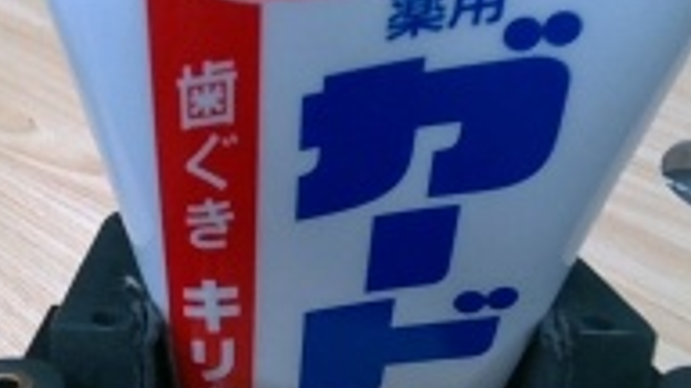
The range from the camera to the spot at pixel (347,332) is 7.2 cm.
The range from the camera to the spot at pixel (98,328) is 7.1 cm.
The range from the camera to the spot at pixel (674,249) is 31.2 cm.
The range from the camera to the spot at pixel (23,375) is 6.8 cm.
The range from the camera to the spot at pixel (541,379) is 8.0 cm.
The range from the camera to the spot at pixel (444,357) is 7.6 cm.
